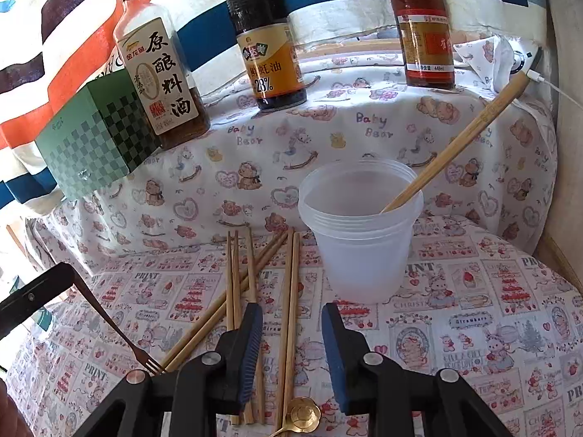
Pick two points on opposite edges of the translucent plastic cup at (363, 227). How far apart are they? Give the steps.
True span ≈ 13.0 cm
Endpoints: (356, 159), (371, 303)
Span in pixels = √((371 − 356)² + (303 − 159)²) = 145 px
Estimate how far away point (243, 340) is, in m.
0.089
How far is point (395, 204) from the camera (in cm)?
15.6
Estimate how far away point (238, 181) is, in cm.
28.7
